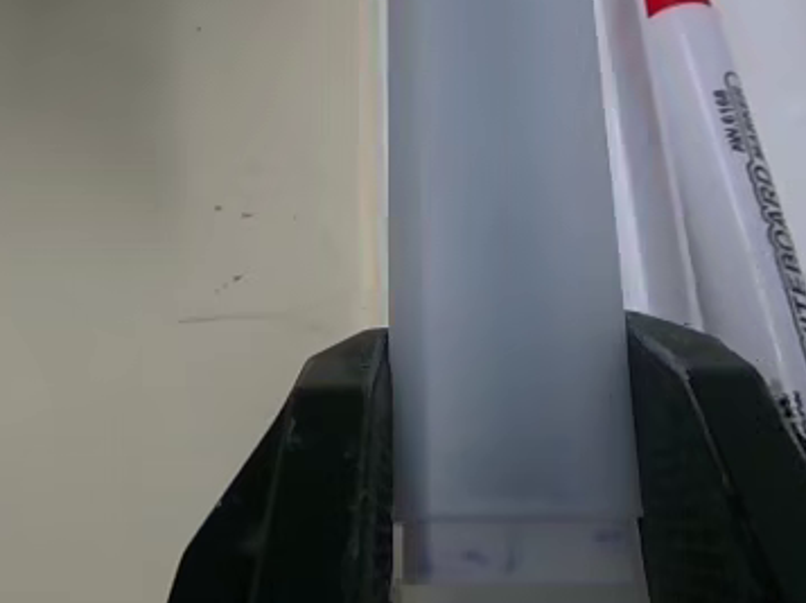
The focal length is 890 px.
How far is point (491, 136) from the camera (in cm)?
9.7
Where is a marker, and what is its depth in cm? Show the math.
Position in the image: (755, 296)
Edge pixels: (692, 253), (787, 223)
Apparent span = sqrt((787 - 692)^2 + (253 - 223)^2) = 100 px
Actual span: about 1.6 cm
Distance = focal length * actual span / apparent span = 890 * 1.6 / 100 = 14.2 cm
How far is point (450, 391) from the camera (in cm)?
8.8
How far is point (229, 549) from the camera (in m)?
0.066
